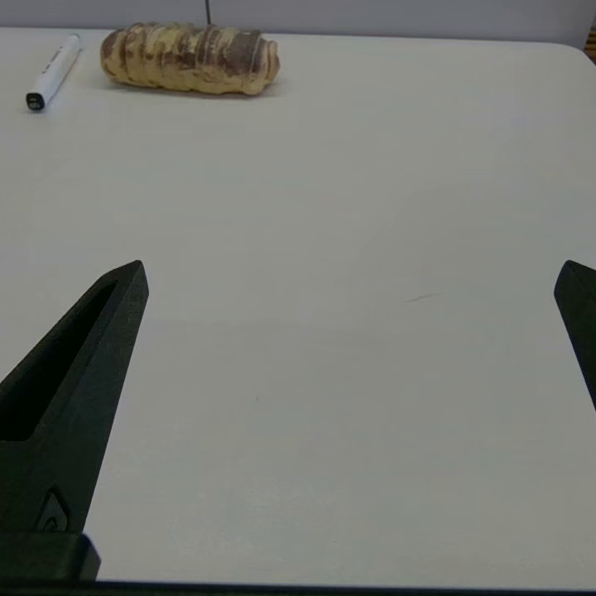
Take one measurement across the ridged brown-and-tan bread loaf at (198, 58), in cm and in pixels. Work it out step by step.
True size ~ 15.4 cm
Edges: (101, 52), (278, 64)
Size in pixels = sqrt((278 - 101)**2 + (64 - 52)**2) = 177 px
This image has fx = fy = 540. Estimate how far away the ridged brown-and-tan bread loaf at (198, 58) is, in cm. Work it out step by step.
Depth = focal length * true size / size in pixels = 540 * 15.4 / 177 = 47.0 cm
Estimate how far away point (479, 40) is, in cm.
59.0
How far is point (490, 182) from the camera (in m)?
0.37
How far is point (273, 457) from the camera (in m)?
0.22
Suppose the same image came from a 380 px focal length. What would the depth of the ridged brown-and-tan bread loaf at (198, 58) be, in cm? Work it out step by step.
Depth = focal length * true size / size in pixels = 380 * 15.4 / 177 = 33.1 cm
